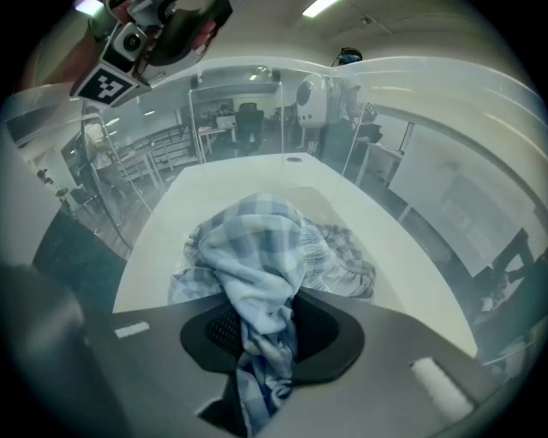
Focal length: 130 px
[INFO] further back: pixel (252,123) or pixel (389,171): pixel (252,123)
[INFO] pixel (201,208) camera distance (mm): 294
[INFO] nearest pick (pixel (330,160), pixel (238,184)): pixel (238,184)
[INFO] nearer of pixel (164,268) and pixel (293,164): pixel (164,268)
